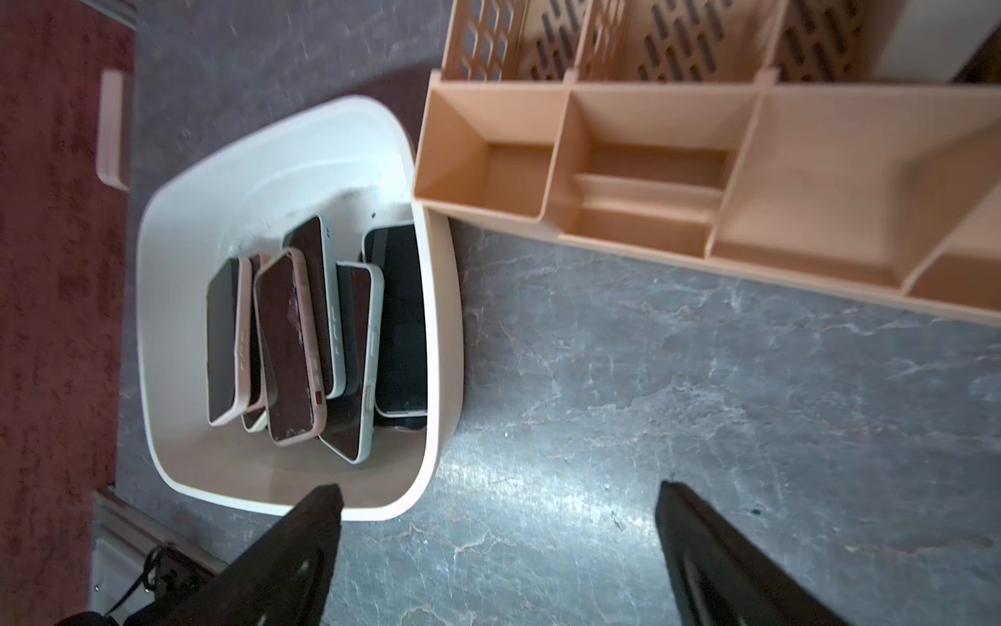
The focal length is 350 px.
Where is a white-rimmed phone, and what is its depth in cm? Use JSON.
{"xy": [227, 294], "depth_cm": 36.1}
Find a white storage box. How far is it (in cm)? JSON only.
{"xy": [331, 161], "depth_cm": 32.4}
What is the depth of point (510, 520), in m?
0.282
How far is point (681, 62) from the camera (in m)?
0.234
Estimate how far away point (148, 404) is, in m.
0.365
